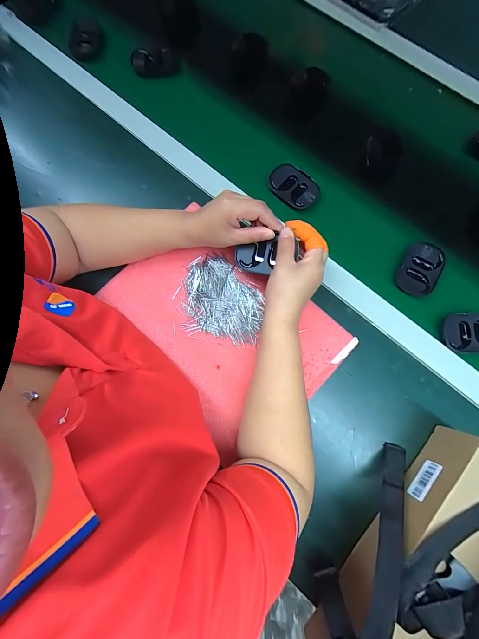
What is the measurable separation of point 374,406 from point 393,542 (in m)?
0.159

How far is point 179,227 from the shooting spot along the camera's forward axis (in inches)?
15.13

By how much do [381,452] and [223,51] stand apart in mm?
856

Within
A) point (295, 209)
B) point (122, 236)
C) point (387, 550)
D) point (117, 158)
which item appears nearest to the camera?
point (387, 550)

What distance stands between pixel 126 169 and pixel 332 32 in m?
0.540

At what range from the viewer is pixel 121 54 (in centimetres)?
53.8

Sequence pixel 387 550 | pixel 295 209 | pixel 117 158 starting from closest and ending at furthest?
pixel 387 550
pixel 295 209
pixel 117 158

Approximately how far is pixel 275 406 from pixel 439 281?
326 mm

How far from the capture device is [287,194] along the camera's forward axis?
1.532 feet

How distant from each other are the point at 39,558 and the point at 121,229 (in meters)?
0.364

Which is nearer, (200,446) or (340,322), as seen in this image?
(200,446)

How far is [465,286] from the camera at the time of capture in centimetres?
42.5

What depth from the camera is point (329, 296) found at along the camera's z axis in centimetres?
42.5

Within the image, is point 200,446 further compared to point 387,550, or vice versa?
point 387,550

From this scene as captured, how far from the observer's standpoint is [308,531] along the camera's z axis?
0.373m

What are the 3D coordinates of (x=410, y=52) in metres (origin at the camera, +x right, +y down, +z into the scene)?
(0.312, -0.489, 0.504)

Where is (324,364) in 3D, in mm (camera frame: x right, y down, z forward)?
(126, 66, 406)

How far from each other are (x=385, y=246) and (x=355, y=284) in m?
0.082

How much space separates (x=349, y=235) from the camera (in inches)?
17.39

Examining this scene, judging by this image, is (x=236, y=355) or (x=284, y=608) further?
(x=284, y=608)

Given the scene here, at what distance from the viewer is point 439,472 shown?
33.7 cm

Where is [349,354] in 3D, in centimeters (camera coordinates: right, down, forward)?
(16.3, 5.1, 40.9)

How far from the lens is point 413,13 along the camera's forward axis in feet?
1.844
